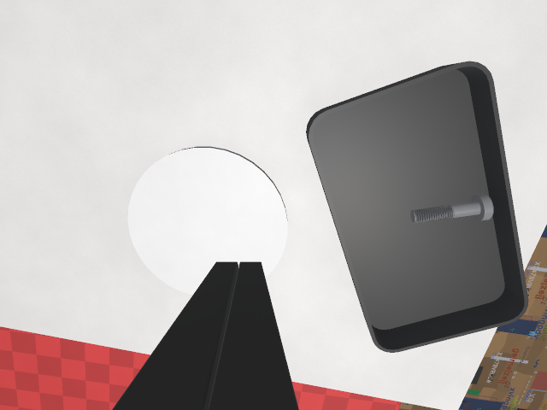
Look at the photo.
The segment joining the coaster seen at (205, 215) and the bolt seen at (473, 207) has a length of 15.5 cm.
The direct distance between the tray seen at (420, 170) and the surface at (259, 107) works out to 10.0 cm.
The estimated depth of the coaster seen at (205, 215) from the camera is 21.4 cm.
The camera is separated from the surface at (20, 305) by 24.3 cm.
Comparing the surface at (259, 107) with the surface at (107, 333), the object at greater depth is the surface at (107, 333).
Measured in 3D, the distance from the surface at (373, 182) to the surface at (163, 224) is 12.9 cm.
distance from the surface at (20, 305) to the surface at (273, 132) is roughly 21.2 cm
